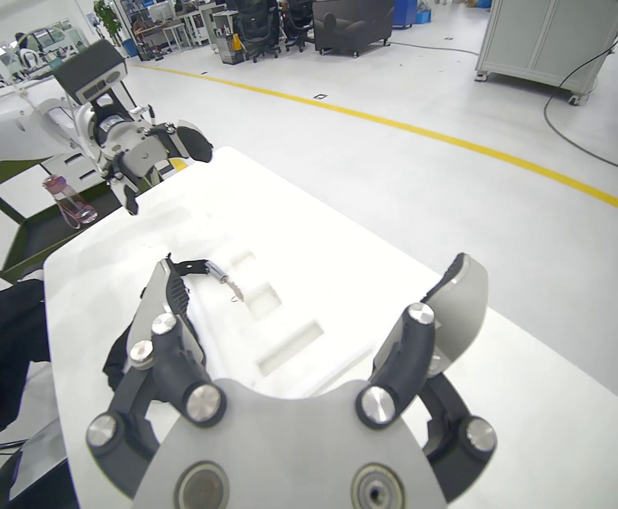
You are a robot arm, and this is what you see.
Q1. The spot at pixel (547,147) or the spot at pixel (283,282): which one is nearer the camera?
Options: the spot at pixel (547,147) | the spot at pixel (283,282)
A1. the spot at pixel (283,282)

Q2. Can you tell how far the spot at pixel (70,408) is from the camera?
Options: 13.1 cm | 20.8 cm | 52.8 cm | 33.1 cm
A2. 33.1 cm

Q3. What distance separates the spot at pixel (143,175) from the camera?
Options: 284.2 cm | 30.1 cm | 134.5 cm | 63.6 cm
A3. 30.1 cm

